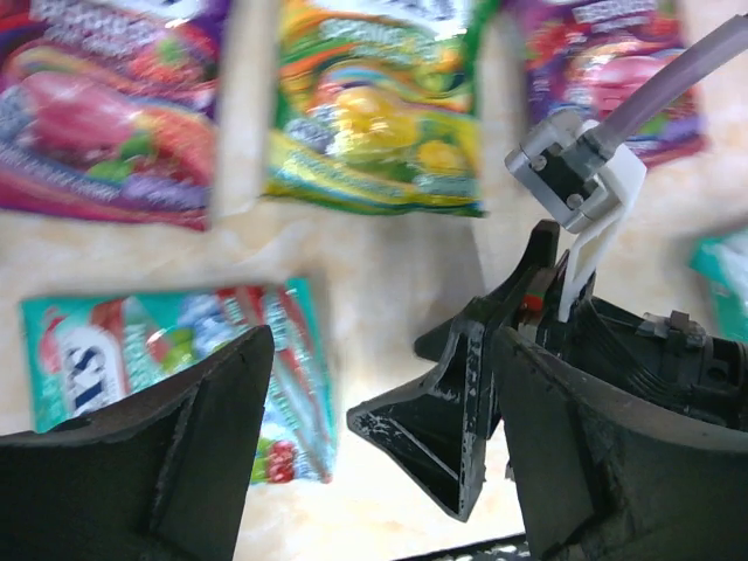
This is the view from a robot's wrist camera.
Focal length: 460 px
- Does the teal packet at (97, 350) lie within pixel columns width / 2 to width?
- no
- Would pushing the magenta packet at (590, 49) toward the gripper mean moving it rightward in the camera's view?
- no
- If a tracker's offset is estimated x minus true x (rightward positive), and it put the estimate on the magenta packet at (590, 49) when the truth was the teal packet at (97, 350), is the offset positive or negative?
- positive
